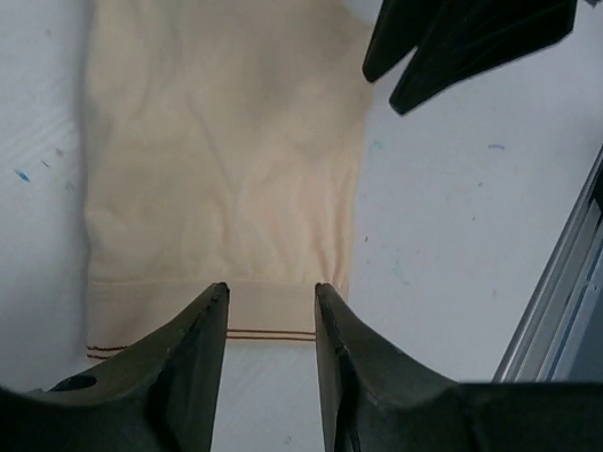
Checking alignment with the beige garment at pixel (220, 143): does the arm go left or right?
Left
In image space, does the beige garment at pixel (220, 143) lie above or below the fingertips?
Above
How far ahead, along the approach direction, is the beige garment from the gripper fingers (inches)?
4.4 in
